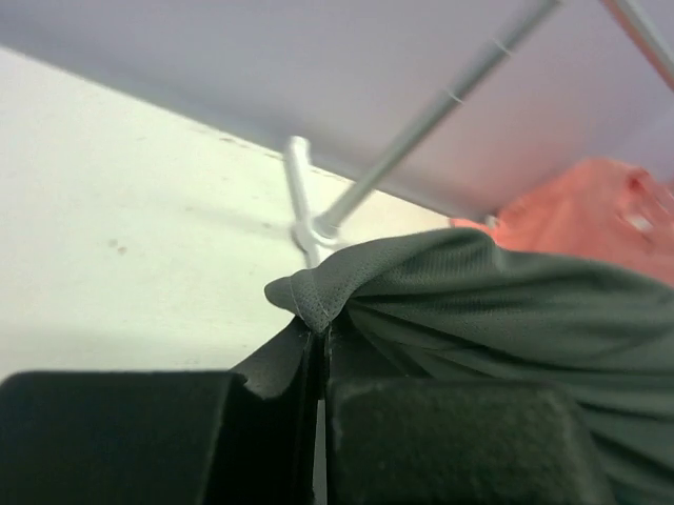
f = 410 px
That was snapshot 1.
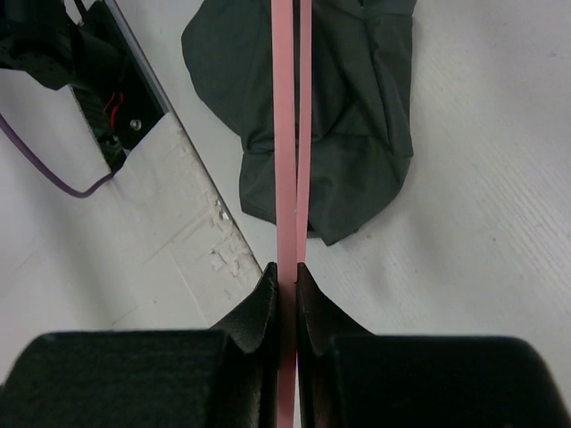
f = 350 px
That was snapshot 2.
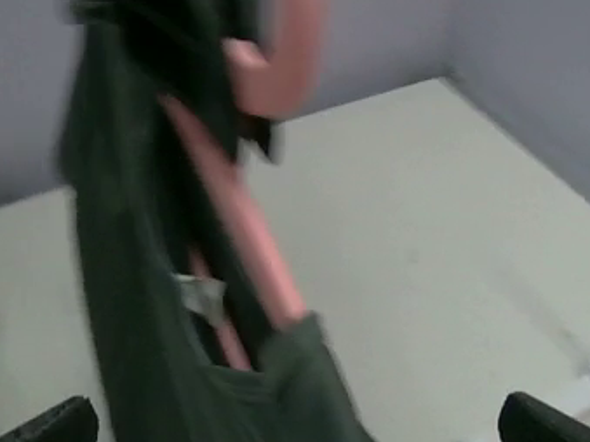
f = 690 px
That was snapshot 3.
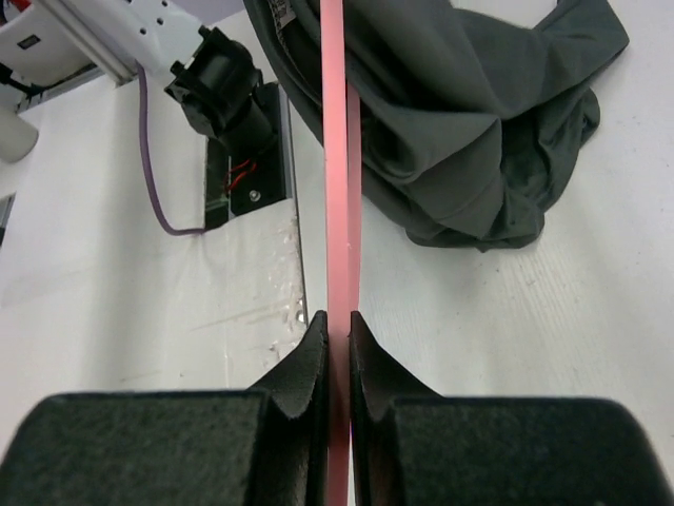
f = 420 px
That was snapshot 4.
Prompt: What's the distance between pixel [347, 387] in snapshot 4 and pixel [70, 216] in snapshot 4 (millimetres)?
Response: 660

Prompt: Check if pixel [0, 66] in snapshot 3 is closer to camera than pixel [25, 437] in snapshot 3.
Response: Nope.

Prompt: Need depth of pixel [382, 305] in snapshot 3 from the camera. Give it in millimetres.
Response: 704

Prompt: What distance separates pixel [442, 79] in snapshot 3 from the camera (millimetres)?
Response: 1026

